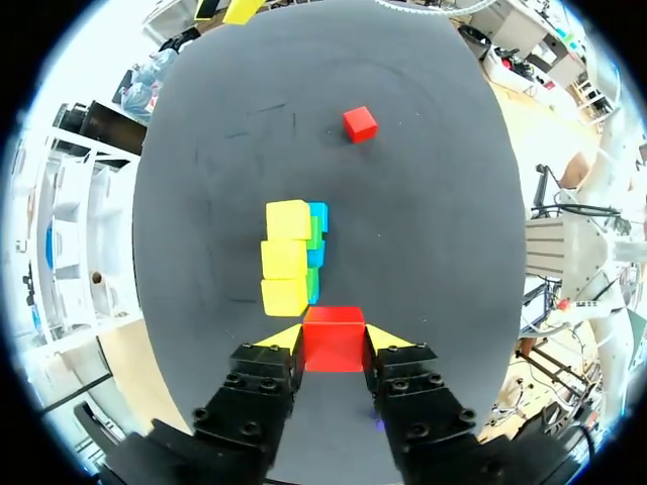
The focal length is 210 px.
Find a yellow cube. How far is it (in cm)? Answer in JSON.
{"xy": [288, 216], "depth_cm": 16.1}
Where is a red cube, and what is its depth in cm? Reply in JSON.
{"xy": [360, 125], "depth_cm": 21.2}
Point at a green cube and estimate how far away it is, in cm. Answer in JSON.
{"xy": [313, 243], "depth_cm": 19.0}
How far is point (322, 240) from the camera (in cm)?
24.2
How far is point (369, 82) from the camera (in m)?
0.238
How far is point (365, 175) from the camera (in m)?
0.243
